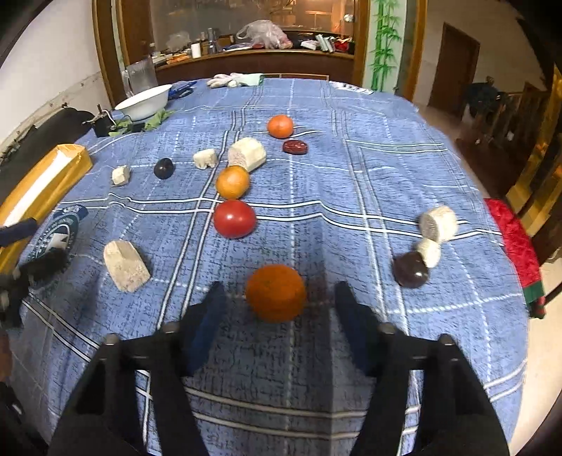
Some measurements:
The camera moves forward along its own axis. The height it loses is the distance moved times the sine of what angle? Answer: ~51°.
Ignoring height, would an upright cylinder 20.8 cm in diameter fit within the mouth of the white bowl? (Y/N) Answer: N.
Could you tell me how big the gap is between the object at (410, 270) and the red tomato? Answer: ~10.8 cm.
